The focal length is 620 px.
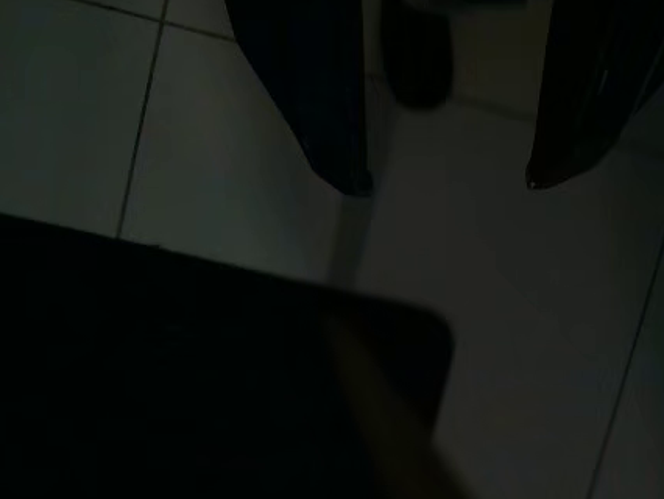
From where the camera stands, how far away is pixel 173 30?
628 mm

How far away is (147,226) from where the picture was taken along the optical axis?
0.662 m

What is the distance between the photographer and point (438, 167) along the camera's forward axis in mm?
631

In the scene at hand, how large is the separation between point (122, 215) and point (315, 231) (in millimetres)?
200

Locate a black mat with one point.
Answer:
(102, 432)

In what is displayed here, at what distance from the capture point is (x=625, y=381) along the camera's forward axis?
0.684m

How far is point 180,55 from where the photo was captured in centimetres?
63.0

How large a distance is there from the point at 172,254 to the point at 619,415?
53.8cm

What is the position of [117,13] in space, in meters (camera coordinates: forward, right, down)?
(0.633, -0.210, -0.233)

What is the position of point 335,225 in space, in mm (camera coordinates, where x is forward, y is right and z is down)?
(646, 5, -25)

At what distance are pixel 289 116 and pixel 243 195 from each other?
0.566 m

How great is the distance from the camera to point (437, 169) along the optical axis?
63.2 centimetres

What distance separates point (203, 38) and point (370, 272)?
28.8cm

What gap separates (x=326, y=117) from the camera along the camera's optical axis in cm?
8.6

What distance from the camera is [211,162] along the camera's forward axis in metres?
0.645
